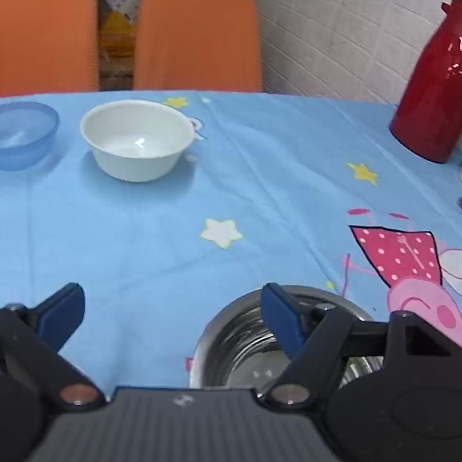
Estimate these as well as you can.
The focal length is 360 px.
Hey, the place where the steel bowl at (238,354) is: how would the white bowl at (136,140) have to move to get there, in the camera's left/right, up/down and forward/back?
right 0.091 meters, down 0.168 meters and back 0.187 meters

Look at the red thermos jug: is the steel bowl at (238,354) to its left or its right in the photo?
left

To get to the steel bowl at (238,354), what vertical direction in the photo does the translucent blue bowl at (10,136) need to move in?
down

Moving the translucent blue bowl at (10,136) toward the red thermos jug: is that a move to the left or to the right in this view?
right

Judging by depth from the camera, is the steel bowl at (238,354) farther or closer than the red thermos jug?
closer

